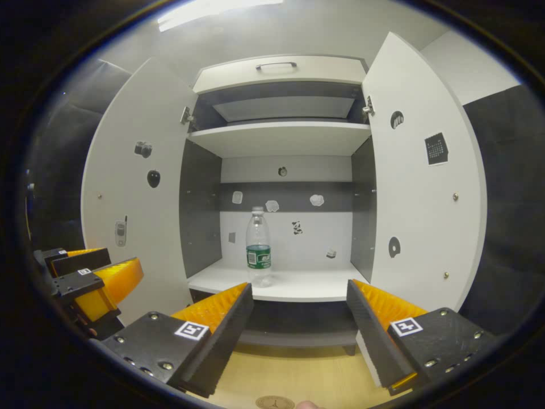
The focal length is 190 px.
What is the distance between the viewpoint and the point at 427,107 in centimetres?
13.9

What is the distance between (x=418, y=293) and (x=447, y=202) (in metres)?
0.15

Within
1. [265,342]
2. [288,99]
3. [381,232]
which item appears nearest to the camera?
[381,232]

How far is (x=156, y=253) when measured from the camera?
30.4 cm

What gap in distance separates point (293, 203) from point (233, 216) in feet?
0.73

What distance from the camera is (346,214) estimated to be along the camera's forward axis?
23.88 inches

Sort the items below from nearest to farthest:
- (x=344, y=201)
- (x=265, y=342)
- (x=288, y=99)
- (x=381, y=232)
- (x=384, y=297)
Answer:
1. (x=384, y=297)
2. (x=381, y=232)
3. (x=265, y=342)
4. (x=288, y=99)
5. (x=344, y=201)

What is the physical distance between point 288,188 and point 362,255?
35.8cm

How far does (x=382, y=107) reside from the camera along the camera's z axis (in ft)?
0.90

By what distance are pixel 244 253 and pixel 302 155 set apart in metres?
0.46

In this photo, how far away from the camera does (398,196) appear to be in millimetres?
258

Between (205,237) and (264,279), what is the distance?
0.826ft

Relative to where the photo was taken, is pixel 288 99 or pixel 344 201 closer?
pixel 288 99

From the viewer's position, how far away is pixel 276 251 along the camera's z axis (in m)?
0.62

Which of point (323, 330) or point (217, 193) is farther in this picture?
point (217, 193)

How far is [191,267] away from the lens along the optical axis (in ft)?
1.48

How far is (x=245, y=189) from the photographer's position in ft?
2.13

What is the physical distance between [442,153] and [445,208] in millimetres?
77

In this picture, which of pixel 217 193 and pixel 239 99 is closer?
pixel 239 99

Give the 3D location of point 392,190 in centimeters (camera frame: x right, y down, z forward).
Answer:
(21.9, -3.1, 28.1)

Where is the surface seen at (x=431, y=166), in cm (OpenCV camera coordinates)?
(20.2, -5.9, 16.0)

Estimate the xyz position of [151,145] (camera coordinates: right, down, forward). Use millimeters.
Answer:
(-248, -133, 286)

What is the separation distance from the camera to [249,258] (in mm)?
428
